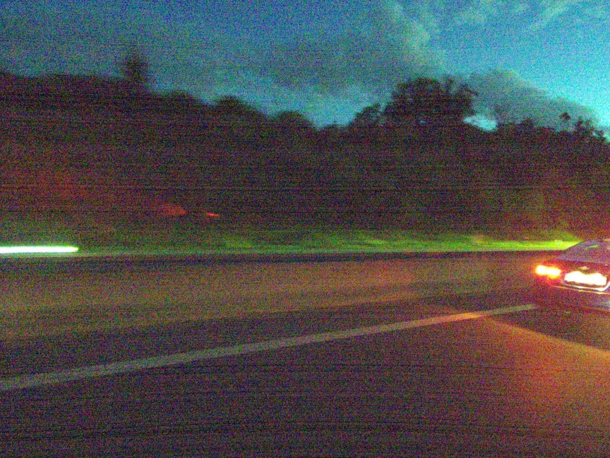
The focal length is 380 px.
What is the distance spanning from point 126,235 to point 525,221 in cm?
4766

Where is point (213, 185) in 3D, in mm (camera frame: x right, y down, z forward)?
(-7103, -3220, 29751)

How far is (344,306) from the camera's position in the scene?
722cm

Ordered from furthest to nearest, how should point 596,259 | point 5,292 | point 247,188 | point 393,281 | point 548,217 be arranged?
point 548,217, point 247,188, point 393,281, point 5,292, point 596,259

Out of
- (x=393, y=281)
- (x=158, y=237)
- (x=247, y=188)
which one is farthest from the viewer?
(x=247, y=188)

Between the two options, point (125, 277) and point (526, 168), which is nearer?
point (125, 277)

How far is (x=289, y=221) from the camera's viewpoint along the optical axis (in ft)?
106

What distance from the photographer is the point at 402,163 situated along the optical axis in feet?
171

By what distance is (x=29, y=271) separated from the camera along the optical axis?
17.0ft

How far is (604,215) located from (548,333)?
79200 millimetres

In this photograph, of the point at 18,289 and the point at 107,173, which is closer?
the point at 18,289

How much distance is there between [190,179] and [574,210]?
5668 centimetres

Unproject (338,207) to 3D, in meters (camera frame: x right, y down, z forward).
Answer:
(3.36, -2.09, 37.22)

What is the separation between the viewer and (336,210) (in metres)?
33.8

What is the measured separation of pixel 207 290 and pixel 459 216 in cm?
4442

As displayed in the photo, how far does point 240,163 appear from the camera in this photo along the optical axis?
39113 mm

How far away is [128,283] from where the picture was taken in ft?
18.7

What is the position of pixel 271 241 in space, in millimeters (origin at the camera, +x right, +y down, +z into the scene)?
(-2520, 906, 28821)

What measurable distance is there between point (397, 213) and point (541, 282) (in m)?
35.1

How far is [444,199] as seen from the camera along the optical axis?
160ft

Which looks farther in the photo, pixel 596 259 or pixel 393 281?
pixel 393 281

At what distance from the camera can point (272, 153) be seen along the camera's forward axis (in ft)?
143

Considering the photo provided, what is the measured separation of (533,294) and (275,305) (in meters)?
4.05
